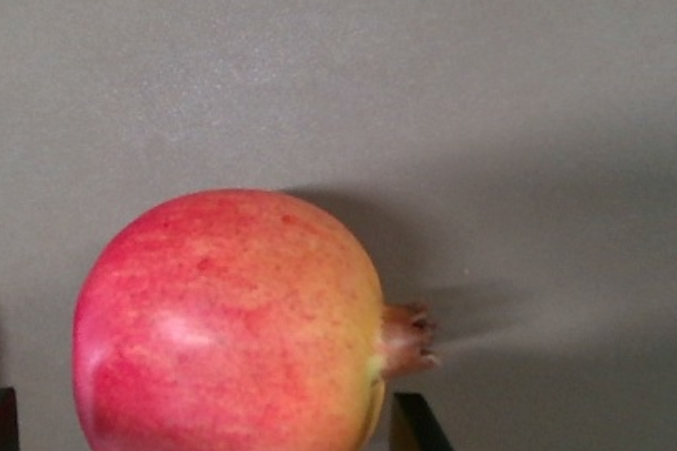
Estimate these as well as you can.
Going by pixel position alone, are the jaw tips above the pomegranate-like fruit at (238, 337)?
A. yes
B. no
B
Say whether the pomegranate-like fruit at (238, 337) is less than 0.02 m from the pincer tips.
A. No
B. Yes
A
